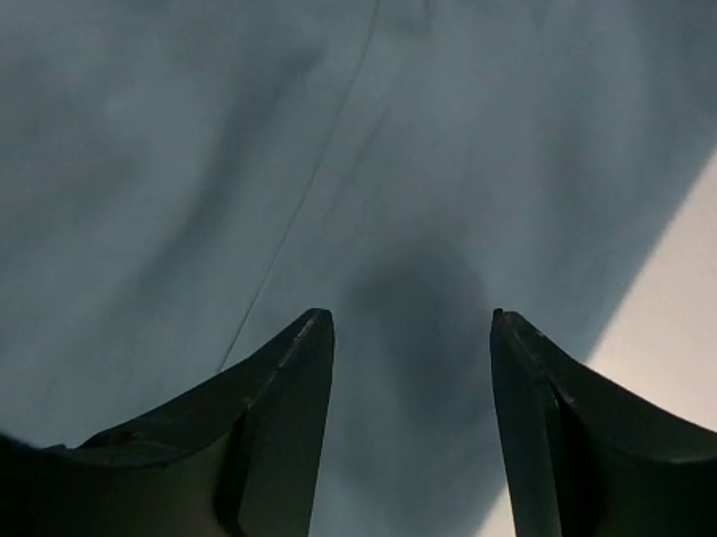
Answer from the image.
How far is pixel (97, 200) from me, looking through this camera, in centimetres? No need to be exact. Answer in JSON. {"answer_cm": 17}
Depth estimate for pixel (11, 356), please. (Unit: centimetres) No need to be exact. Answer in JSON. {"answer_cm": 17}
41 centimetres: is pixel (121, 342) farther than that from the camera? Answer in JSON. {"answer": false}
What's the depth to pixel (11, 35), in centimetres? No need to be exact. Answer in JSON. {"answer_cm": 16}
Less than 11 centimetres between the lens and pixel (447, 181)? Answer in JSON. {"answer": false}
